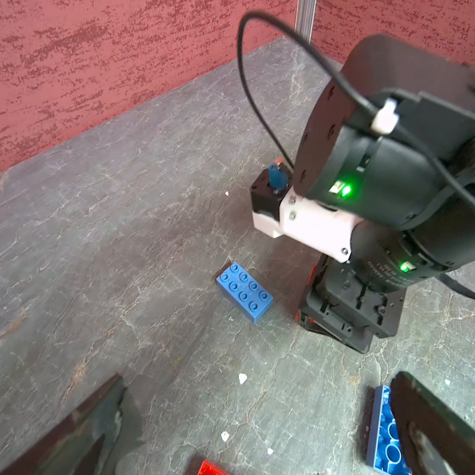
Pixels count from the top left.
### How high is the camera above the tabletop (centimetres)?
The camera is at 30.8 centimeters.

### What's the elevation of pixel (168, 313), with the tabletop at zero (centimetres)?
It's 0.0 centimeters up.

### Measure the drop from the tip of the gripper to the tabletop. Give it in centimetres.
I'd estimate 20.1 centimeters.

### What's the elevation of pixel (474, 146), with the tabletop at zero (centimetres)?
It's 24.0 centimeters up.

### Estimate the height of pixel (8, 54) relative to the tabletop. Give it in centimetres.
Its height is 12.5 centimeters.

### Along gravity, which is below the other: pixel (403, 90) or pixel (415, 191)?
Pixel (415, 191) is lower.

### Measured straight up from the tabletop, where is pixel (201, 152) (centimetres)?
Its height is 0.0 centimeters.

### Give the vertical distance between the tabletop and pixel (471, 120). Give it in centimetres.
It's 24.8 centimeters up.

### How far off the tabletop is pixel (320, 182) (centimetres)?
It's 21.8 centimeters up.

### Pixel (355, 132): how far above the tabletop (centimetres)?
It's 23.8 centimeters up.

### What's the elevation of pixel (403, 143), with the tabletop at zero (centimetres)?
It's 23.6 centimeters up.

